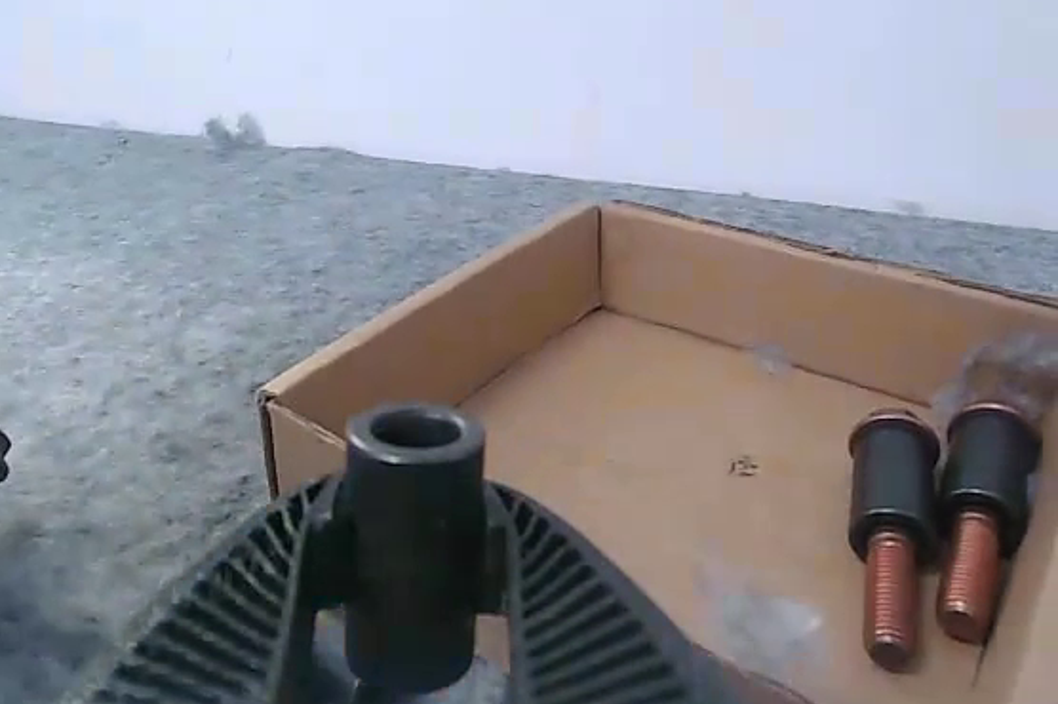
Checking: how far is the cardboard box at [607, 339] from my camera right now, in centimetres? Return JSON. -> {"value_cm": 29.2}
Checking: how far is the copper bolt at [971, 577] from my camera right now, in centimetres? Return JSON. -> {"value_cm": 18.0}
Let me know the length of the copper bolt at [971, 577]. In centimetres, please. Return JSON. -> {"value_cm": 2.9}
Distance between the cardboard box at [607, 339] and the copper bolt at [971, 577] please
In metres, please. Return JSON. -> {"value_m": 0.135}
